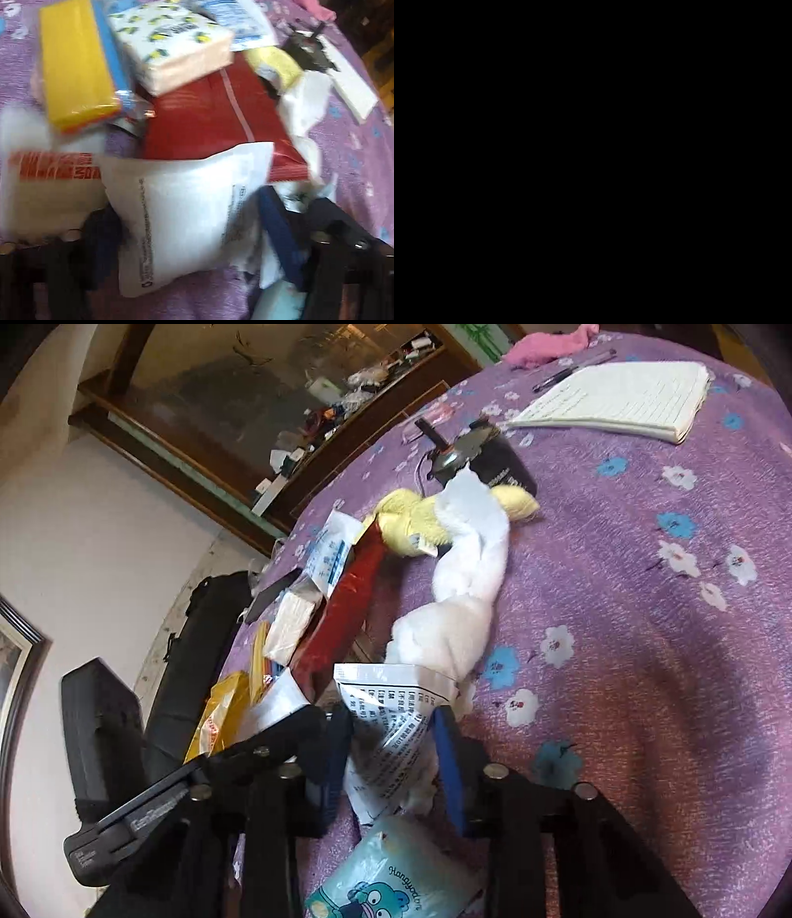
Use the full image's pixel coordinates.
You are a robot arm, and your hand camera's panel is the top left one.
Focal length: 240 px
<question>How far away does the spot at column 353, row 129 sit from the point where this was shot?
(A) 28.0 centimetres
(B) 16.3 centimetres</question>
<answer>A</answer>
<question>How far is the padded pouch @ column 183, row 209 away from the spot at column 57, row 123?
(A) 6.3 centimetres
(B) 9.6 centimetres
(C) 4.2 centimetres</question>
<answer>A</answer>
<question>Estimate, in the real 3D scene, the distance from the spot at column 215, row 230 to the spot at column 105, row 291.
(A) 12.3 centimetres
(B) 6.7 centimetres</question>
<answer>B</answer>
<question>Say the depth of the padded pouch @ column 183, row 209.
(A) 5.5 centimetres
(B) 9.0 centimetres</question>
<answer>B</answer>
